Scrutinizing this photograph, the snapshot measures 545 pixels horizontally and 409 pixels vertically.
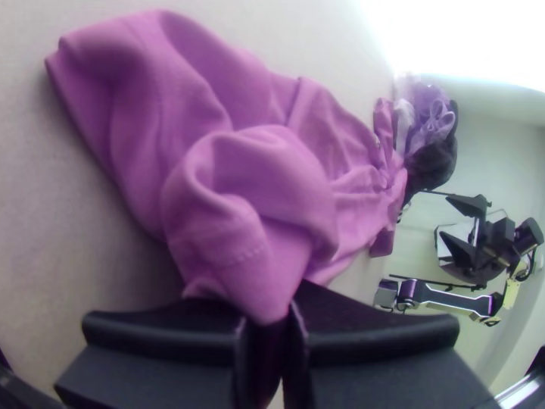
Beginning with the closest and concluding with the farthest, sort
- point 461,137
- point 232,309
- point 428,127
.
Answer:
point 232,309, point 428,127, point 461,137

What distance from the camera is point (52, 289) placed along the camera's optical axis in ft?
0.175

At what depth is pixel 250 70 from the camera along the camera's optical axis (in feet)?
0.331

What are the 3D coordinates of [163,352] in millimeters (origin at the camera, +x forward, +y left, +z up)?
(37, 19, -26)

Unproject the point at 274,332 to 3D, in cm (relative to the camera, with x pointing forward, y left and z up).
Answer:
(6.7, -0.1, -3.5)

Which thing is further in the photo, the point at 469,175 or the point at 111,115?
the point at 469,175

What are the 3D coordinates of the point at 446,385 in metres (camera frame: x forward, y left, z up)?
(0.029, -0.030, -0.031)

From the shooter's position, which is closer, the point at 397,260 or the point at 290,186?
the point at 290,186

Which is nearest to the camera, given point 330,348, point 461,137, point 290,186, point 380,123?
point 330,348

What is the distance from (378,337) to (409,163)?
55.4cm

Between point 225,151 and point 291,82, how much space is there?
0.087 metres

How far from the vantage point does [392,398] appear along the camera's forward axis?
0.030 meters

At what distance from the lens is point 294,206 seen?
87mm

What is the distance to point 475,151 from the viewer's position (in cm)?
157.8

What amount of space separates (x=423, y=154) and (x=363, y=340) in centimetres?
55.7

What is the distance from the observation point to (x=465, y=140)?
5.254ft

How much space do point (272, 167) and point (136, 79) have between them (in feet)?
0.176

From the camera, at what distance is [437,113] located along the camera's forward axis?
18.28 inches

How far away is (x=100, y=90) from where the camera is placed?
66mm

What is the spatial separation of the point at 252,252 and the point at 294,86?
0.112 m

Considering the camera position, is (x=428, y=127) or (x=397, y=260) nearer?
(x=428, y=127)

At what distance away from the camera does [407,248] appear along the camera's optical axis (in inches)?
73.15

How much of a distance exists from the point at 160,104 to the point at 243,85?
4.1cm
